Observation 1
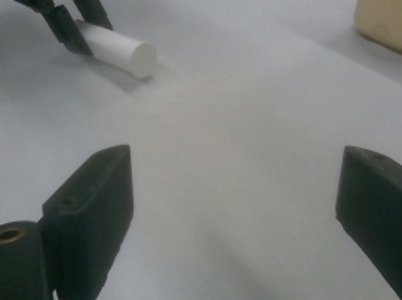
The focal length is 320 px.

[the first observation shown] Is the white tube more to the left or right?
left
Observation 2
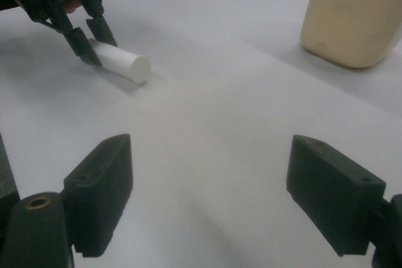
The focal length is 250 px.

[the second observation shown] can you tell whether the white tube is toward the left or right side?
left
